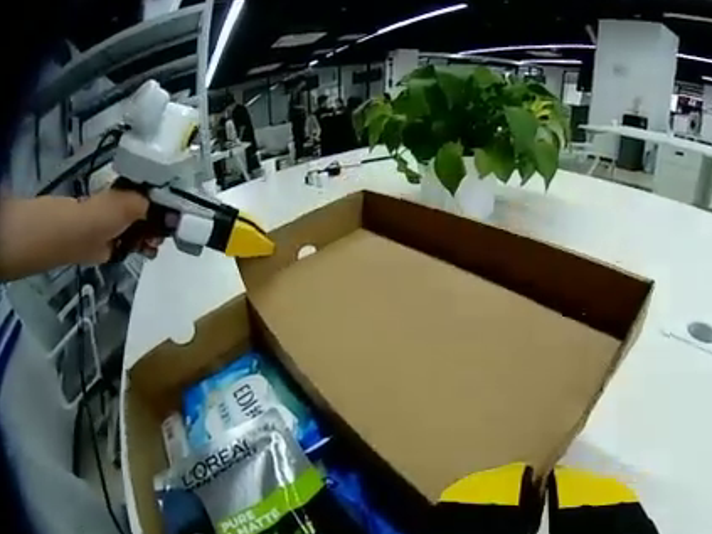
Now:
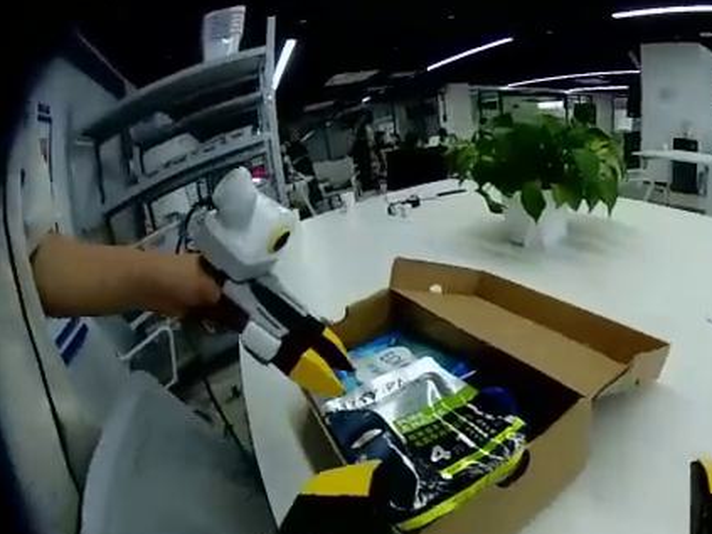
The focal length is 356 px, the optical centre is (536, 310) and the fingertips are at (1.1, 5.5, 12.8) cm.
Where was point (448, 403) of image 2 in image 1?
[285, 500]
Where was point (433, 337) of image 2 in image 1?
[288, 371]
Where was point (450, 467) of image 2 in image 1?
out of view
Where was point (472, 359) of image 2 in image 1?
[323, 418]
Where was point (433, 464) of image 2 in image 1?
out of view
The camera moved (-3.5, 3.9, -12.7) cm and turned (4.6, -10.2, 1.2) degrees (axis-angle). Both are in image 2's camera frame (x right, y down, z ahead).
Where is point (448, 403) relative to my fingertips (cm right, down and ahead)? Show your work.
Same point in image 1: (285, 500)
Lens distortion: too large to triangulate
Depth ~ 27.2 cm
Right of the camera ~ -7.1 cm
Down from the camera ~ 7.5 cm
Offset = (right, down, depth) - fingertips = (-7.1, 7.5, 27.2) - (1.1, 5.5, 12.8) = (-8.2, 2.0, 14.4) cm
Between the fingers? no
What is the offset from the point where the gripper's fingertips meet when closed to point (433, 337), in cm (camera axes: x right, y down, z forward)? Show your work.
Same point in image 1: (288, 371)
Lens distortion: too large to triangulate
Depth ~ 36.5 cm
Right of the camera ~ -11.0 cm
Down from the camera ~ 2.9 cm
Offset = (right, down, depth) - fingertips = (-11.0, 2.9, 36.5) - (1.1, 5.5, 12.8) = (-12.1, -2.6, 23.7) cm
Between the fingers? no
